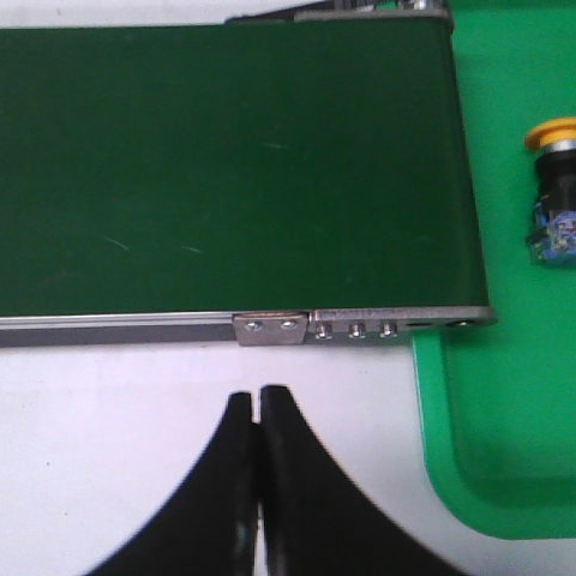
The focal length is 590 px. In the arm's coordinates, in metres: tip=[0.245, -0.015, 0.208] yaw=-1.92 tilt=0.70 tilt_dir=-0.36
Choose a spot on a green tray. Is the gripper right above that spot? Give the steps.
Green tray: at (528, 456)
Going straight down, the gripper lands at: (266, 462)
Offset right in the picture ≈ 0.133 m
Offset up in the picture ≈ 0.004 m
Picture right, in the arm's axes = (cos(yaw), sin(yaw)) = (cos(-1.92), sin(-1.92)) = (-0.342, -0.940)
Picture up, in the arm's axes = (-sin(yaw), cos(yaw)) = (0.940, -0.342)
Move = offset right × picture right + offset up × picture up = 0.133 × (-0.342, -0.940) + 0.004 × (0.940, -0.342) = (-0.042, -0.126) m
Goal = tip + move = (0.245, -0.015) + (-0.042, -0.126) = (0.203, -0.141) m
Distance to move = √((-0.042)² + (-0.126)²) = 0.133 m
Lined up (within 0.02 m)? 0.133 ≥ 0.02, so no
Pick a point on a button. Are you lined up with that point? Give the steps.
Button: at (569, 193)
Going straight down, the gripper lands at: (266, 462)
Offset right in the picture ≈ 0.159 m
Offset up in the picture ≈ 0.130 m
Picture right, in the arm's axes = (cos(yaw), sin(yaw)) = (cos(-1.92), sin(-1.92)) = (-0.342, -0.940)
Picture up, in the arm's axes = (-sin(yaw), cos(yaw)) = (0.940, -0.342)
Move = offset right × picture right + offset up × picture up = 0.159 × (-0.342, -0.940) + 0.130 × (0.940, -0.342) = (0.068, -0.194) m
Goal = tip + move = (0.245, -0.015) + (0.068, -0.194) = (0.313, -0.209) m
Distance to move = √(0.068² + (-0.194)²) = 0.206 m
Lined up (within 0.02 m)? 0.206 ≥ 0.02, so no
